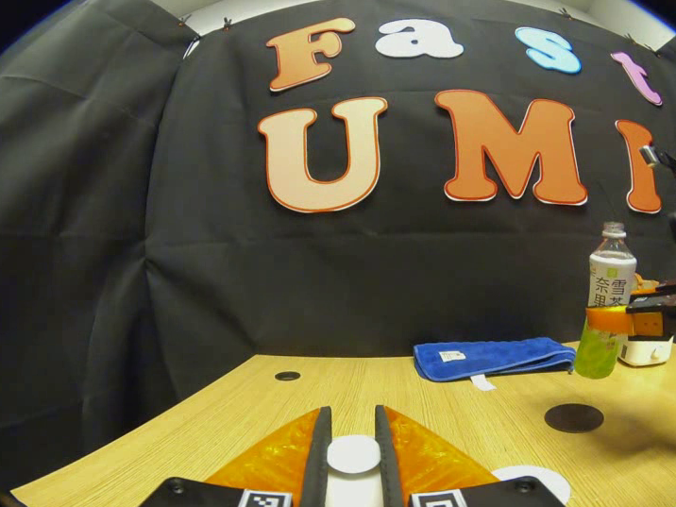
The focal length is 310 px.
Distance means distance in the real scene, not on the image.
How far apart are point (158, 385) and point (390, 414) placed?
0.759 m

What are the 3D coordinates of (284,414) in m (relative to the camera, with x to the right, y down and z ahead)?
(-0.087, 0.282, 0.406)

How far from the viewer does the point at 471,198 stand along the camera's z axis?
61.3 centimetres

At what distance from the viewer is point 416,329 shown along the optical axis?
660mm

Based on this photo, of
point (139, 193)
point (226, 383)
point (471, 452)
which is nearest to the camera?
point (471, 452)

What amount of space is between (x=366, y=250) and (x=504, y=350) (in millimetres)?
396

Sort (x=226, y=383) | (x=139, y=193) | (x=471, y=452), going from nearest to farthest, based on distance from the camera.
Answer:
(x=471, y=452)
(x=226, y=383)
(x=139, y=193)

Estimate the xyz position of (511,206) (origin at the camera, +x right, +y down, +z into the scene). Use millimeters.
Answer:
(387, -131, 597)

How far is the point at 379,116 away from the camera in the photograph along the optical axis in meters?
0.655

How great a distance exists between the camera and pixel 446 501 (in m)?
0.051

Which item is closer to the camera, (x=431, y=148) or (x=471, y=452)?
(x=471, y=452)

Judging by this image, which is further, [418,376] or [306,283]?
[306,283]

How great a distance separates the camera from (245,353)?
71.6 cm

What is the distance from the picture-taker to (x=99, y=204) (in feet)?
1.647

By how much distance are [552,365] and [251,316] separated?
0.703 metres

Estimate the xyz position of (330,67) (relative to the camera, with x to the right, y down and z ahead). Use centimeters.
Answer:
(-2.6, -58.2, 68.1)

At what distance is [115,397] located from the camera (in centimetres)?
46.7

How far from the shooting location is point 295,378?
0.567m

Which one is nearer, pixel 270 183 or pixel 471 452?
pixel 471 452

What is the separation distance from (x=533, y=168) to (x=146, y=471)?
919 millimetres

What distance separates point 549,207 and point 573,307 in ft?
0.923

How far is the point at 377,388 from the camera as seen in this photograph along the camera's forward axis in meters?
0.505

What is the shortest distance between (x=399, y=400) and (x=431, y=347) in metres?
0.221
